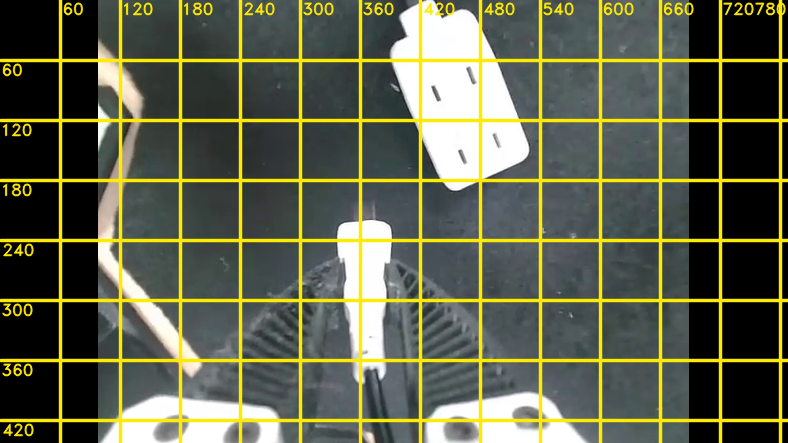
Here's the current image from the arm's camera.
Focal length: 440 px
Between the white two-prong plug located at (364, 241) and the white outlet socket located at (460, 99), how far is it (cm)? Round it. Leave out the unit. 5
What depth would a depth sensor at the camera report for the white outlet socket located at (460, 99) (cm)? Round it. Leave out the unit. 14
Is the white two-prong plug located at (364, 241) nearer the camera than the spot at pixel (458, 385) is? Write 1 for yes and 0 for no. 0
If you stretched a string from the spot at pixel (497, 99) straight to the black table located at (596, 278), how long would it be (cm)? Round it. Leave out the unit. 9
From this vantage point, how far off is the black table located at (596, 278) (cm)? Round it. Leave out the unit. 18
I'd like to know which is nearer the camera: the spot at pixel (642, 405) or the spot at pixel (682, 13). spot at pixel (682, 13)
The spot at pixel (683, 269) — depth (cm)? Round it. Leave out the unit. 18
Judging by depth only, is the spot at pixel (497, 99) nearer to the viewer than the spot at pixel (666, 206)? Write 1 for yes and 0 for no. 1
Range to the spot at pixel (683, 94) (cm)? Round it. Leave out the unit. 16
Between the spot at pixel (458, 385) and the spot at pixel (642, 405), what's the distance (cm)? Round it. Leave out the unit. 16
